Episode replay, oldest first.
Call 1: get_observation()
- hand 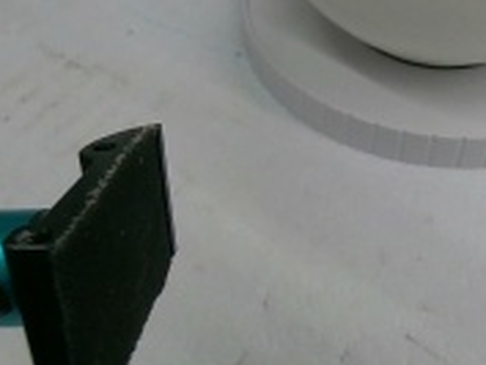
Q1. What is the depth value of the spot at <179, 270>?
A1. 18.8 cm

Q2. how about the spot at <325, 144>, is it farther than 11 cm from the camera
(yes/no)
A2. Yes

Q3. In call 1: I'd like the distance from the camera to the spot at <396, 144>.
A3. 20.4 cm

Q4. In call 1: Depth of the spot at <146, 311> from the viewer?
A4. 10.0 cm

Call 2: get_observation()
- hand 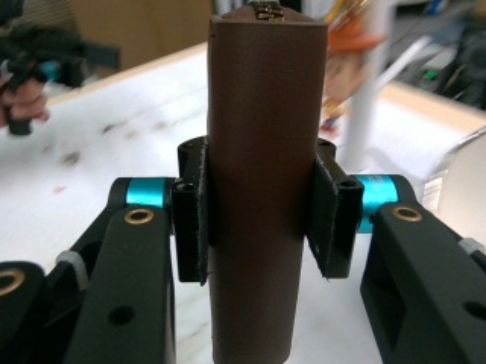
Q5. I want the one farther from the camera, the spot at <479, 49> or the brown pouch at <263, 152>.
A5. The spot at <479, 49>

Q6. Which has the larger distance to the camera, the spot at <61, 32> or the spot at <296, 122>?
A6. The spot at <61, 32>

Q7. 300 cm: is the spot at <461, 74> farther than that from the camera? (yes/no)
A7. No

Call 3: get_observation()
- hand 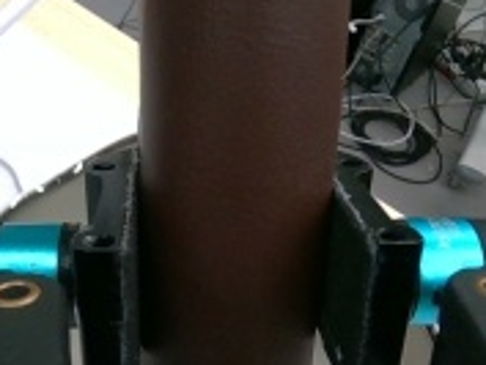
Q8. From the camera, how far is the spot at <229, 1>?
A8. 8.1 cm

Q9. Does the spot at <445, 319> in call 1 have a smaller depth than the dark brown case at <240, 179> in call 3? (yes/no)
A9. No

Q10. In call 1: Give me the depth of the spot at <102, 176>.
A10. 9.1 cm

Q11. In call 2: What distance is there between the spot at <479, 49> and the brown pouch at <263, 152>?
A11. 155.3 cm

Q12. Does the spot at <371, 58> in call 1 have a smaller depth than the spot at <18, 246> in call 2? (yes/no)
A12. Yes

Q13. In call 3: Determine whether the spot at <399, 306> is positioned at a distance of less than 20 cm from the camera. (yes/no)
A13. Yes

